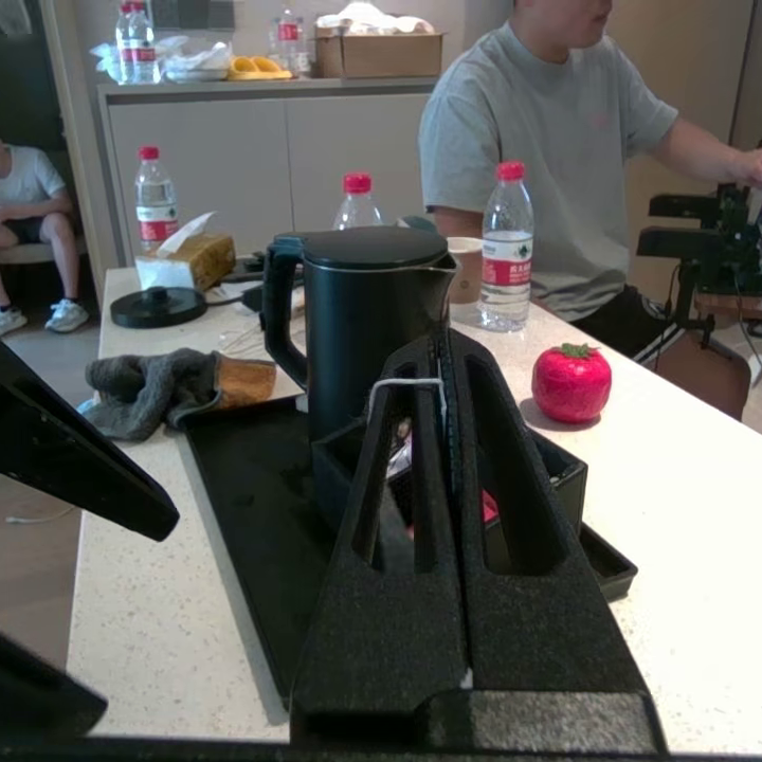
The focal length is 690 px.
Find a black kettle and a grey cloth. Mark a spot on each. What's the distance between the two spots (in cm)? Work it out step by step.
Black kettle: at (377, 268), depth ~ 51.9 cm
Grey cloth: at (570, 118), depth ~ 132.1 cm
Offset across the image ~ 56.5 cm
Depth offset = 132.1 - 51.9 = 80.2 cm
Distance = sqrt(offset across the image**2 + depth offset**2) = sqrt(56.5**2 + 80.2**2) = 98.1 cm
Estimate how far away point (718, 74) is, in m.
2.776
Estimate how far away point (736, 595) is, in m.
0.445
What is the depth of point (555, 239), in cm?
135.3
